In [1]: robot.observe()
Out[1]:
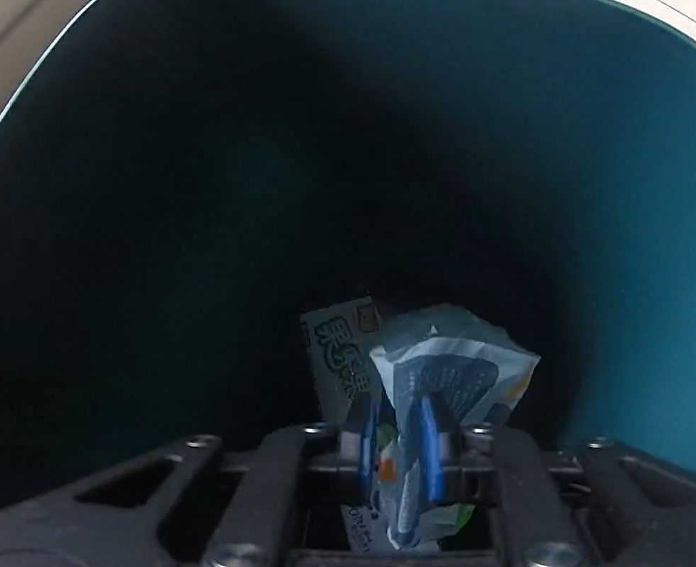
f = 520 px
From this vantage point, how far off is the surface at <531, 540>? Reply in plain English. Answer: In this image, the depth of the surface at <531, 540> is roughly 5.9 centimeters.
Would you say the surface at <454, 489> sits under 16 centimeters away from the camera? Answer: Yes
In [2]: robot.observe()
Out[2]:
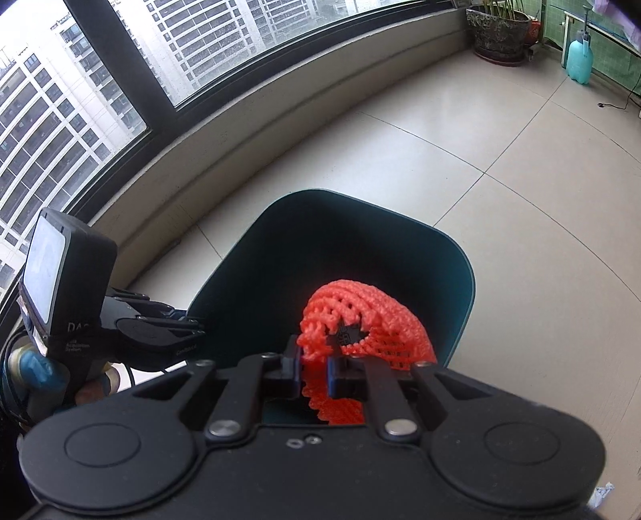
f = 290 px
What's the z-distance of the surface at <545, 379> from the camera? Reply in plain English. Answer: The camera is separated from the surface at <545, 379> by 33.7 centimeters.
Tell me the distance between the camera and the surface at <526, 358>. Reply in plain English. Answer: The camera sees the surface at <526, 358> at a depth of 36.3 centimeters.
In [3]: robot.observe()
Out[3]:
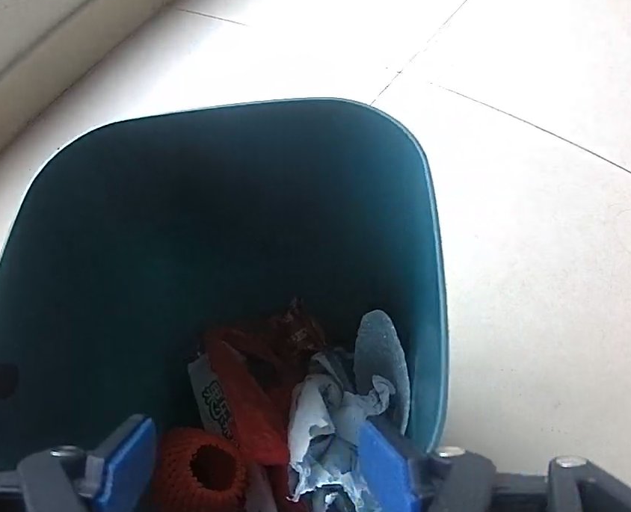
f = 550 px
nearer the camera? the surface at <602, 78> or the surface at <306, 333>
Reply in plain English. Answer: Between the surface at <602, 78> and the surface at <306, 333>, the one that comes first in depth is the surface at <306, 333>.
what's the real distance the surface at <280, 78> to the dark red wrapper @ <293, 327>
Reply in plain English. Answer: The distance separating the surface at <280, 78> and the dark red wrapper @ <293, 327> is roughly 45.6 centimeters.
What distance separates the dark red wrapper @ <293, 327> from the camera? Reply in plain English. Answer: Judging by eye, the dark red wrapper @ <293, 327> is 42.6 centimeters from the camera.
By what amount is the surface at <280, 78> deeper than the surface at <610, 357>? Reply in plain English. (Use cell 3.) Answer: The depth of the surface at <280, 78> minus the depth of the surface at <610, 357> comes out to 24.0 centimeters.
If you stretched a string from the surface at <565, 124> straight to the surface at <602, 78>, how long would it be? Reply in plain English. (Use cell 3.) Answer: The direct distance between the surface at <565, 124> and the surface at <602, 78> works out to 13.3 centimeters.
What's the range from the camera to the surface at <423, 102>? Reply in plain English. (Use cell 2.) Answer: The z-distance from the camera to the surface at <423, 102> is 67.1 centimeters.
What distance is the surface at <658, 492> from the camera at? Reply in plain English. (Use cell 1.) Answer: The depth of the surface at <658, 492> is 7.3 centimeters.
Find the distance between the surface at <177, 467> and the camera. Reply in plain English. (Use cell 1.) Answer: From where the picture was taken, the surface at <177, 467> is about 8.4 centimeters away.
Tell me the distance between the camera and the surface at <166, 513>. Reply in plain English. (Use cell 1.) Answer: The depth of the surface at <166, 513> is 6.8 centimeters.
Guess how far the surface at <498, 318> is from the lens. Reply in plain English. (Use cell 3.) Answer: The z-distance from the camera to the surface at <498, 318> is 56.3 centimeters.
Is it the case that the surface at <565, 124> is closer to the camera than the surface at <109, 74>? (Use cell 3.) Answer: Yes
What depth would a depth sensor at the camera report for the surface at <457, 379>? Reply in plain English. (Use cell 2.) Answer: In camera coordinates, the surface at <457, 379> has a depth of 7.9 centimeters.
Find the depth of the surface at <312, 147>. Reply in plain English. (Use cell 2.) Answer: The surface at <312, 147> has a depth from the camera of 65.5 centimeters.
